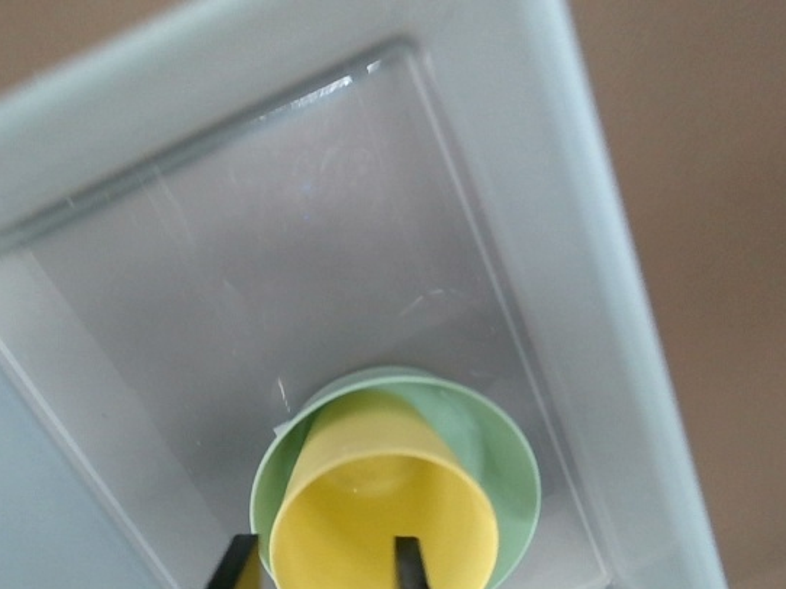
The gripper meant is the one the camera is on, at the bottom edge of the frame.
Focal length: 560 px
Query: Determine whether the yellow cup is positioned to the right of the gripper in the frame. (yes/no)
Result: Yes
